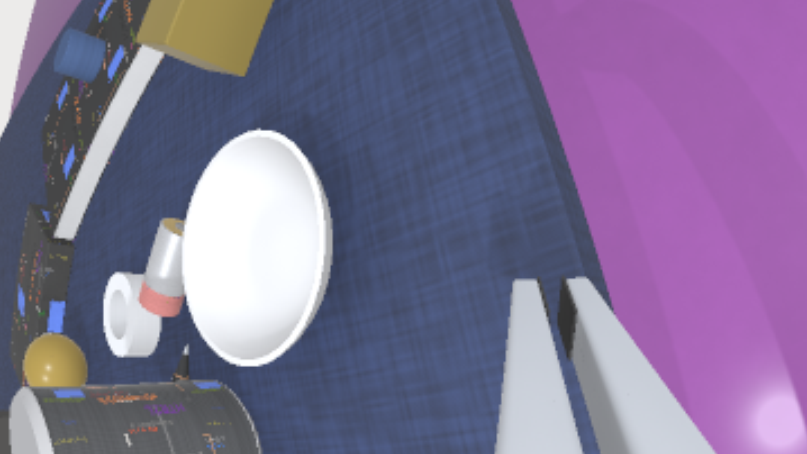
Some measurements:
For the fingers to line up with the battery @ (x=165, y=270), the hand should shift one hundred eighty-three millimetres left.
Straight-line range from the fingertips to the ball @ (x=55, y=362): three hundred seventy-eight millimetres.
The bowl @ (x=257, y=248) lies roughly one hundred forty-nine millimetres from the fingertips.
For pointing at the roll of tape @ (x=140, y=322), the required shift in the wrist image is down.
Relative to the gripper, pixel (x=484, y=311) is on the left.
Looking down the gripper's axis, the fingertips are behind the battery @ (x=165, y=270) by eighty-nine millimetres.
